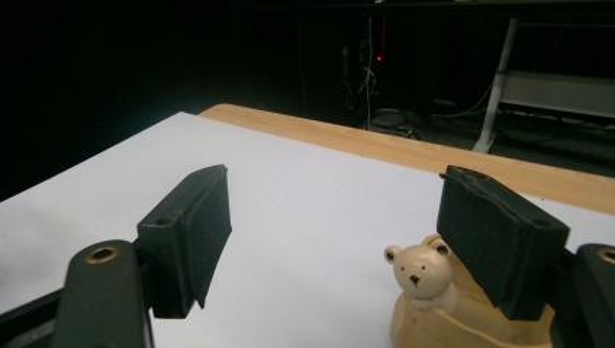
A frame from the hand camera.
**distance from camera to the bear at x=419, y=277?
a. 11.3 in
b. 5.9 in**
b

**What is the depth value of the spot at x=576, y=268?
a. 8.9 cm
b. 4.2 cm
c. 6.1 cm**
c

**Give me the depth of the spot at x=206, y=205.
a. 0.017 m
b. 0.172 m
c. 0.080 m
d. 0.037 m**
c

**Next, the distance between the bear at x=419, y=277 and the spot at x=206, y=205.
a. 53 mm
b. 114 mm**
b

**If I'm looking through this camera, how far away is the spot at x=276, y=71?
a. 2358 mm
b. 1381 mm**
b

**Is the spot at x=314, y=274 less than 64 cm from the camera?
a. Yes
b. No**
a

